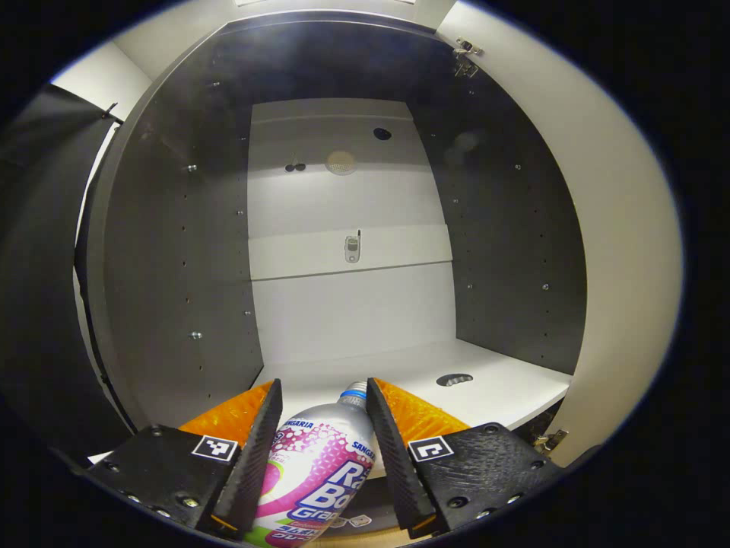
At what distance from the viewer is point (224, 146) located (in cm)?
25.2

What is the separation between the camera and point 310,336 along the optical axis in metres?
0.391

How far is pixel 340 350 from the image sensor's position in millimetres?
399

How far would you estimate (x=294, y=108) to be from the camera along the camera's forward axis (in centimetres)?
40.1

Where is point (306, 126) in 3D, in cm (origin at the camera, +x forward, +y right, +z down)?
(40.4, -10.8, -34.5)

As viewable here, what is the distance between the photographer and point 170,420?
91 millimetres

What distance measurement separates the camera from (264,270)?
376 mm

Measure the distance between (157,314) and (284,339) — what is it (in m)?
0.283

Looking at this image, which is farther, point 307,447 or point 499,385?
point 499,385

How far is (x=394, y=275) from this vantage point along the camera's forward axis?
423 mm

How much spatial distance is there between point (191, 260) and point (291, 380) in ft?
0.763

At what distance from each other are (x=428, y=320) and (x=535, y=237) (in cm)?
26.6

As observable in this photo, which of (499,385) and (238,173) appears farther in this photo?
(238,173)

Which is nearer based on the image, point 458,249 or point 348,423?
point 348,423

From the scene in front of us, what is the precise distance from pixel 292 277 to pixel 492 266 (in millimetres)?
313

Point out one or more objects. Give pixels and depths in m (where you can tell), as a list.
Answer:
- cabinet [181, 251]: 0.155 m
- open door [614, 228]
- bottle [312, 476]
- white shelf [500, 388]: 0.203 m

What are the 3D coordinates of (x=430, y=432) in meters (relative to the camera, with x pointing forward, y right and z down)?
(0.079, 0.030, 0.074)

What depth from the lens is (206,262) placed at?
0.671 feet
